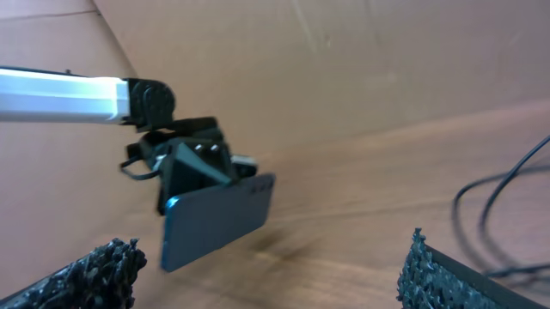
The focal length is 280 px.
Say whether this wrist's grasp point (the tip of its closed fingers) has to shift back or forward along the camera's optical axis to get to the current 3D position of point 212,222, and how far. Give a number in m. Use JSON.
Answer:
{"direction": "forward", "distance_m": 0.183}

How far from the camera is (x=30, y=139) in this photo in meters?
0.796

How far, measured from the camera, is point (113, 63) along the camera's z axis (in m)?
1.011

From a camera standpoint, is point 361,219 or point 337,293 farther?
point 361,219

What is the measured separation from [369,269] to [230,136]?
2.161 feet

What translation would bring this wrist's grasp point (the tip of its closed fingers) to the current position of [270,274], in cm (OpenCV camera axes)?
(-0.3, 13.3, 29.2)

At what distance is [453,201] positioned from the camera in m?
0.353

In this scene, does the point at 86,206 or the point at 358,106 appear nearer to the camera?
the point at 358,106

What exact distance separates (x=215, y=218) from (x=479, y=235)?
0.280 meters

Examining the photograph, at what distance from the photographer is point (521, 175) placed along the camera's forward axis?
341 millimetres

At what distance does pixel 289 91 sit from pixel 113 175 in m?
0.682

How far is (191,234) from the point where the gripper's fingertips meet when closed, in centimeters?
18.3

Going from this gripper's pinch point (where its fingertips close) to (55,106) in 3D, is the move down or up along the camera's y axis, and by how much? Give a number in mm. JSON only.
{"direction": "up", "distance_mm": 90}

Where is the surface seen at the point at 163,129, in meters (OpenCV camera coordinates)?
(-0.152, -0.034, 0.389)

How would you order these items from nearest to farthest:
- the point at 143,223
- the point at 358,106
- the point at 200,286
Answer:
the point at 200,286 < the point at 358,106 < the point at 143,223

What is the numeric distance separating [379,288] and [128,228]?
2.427 ft

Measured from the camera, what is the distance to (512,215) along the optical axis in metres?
0.299

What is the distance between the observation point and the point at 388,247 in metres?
0.335

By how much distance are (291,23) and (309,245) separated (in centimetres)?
47.1

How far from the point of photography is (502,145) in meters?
0.403

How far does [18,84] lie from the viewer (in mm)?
300

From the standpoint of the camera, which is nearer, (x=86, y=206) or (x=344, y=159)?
(x=344, y=159)

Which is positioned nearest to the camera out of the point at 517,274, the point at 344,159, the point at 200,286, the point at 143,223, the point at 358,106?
the point at 517,274

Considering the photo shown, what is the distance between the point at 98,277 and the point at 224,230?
230 mm

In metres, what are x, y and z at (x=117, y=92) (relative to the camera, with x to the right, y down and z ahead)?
(-0.198, -0.078, 0.354)

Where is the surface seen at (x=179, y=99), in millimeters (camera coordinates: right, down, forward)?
(-316, -184, 944)

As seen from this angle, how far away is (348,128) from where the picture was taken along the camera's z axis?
67.3cm
